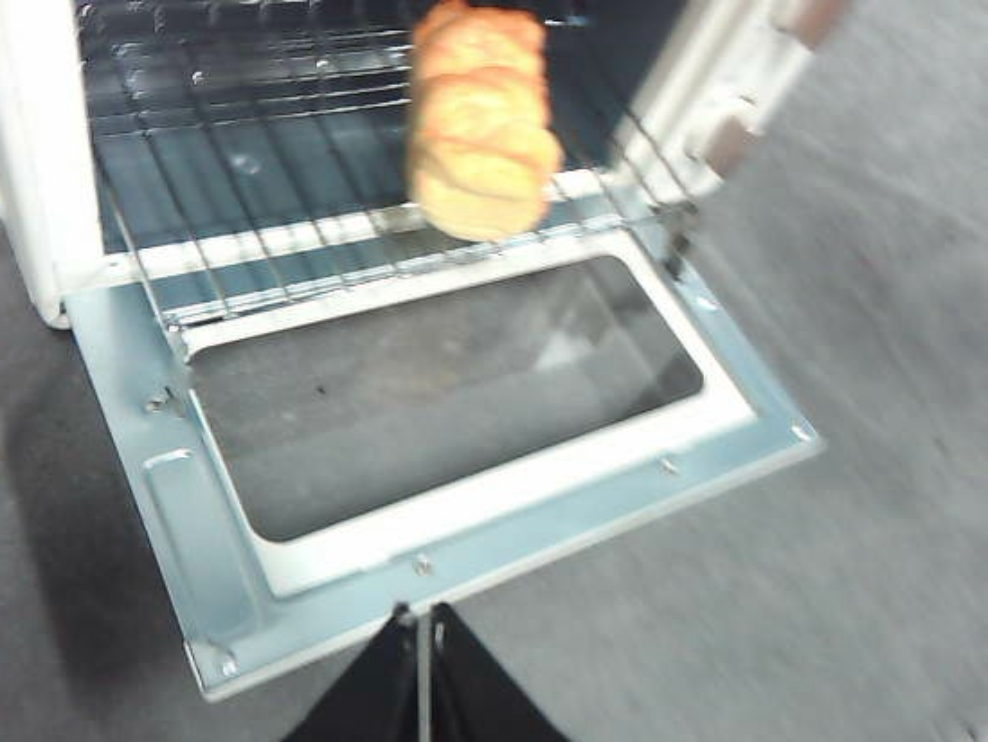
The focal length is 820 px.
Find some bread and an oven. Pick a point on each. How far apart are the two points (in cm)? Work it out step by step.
Bread: pixel (486, 157), depth ~ 32.2 cm
Oven: pixel (369, 413), depth ~ 37.2 cm
Offset in the image plane ~ 11.1 cm
Depth offset = 37.2 - 32.2 = 5.0 cm
Total distance = sqrt(offset in the image plane**2 + depth offset**2) = sqrt(11.1**2 + 5.0**2) = 12.2 cm
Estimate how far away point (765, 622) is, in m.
0.370
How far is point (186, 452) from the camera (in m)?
0.295
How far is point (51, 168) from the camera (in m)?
0.258
